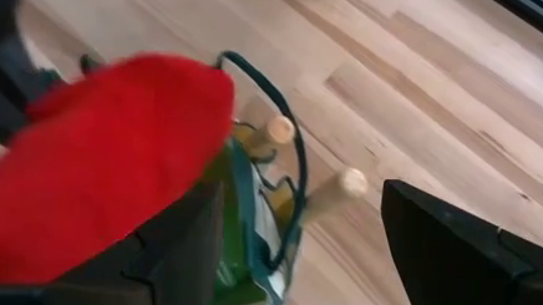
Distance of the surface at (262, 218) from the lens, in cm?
25.2 centimeters.
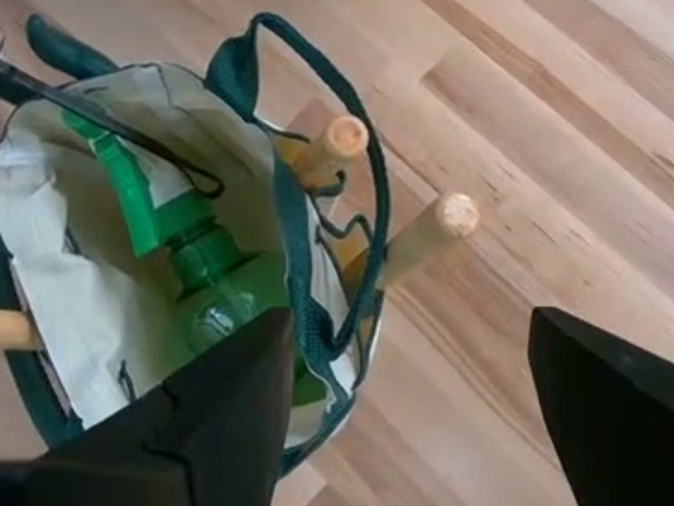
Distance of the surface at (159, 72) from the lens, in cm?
25.3 centimeters.
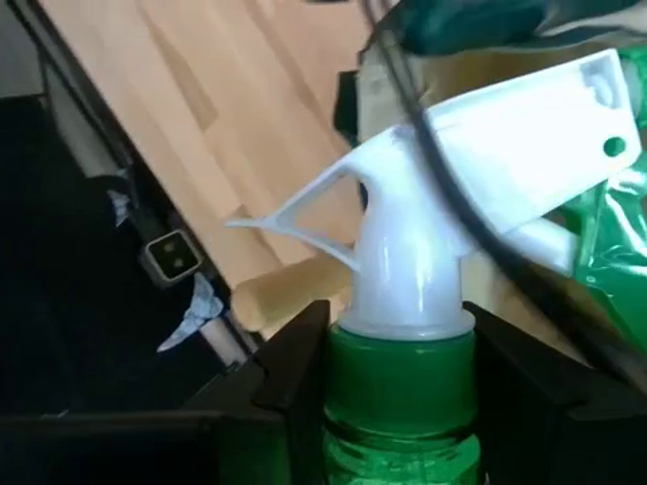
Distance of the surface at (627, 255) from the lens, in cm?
8.6 centimeters.
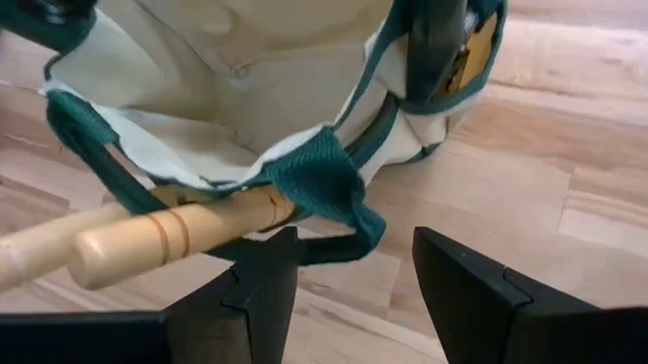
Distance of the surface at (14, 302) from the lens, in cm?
33.0 centimeters.
